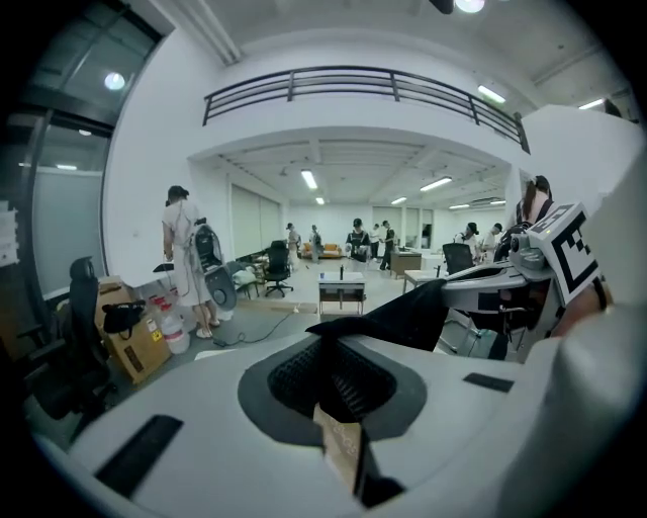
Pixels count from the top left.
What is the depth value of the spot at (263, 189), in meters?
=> Somewhere near 4.24 meters.
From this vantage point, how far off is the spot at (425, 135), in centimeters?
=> Roughly 147 centimeters from the viewpoint.
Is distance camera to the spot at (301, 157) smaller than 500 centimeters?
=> Yes
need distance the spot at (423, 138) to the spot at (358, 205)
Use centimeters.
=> About 375 centimeters apart.
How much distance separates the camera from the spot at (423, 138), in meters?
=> 1.56 meters or so.
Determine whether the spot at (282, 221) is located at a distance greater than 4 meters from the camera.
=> Yes
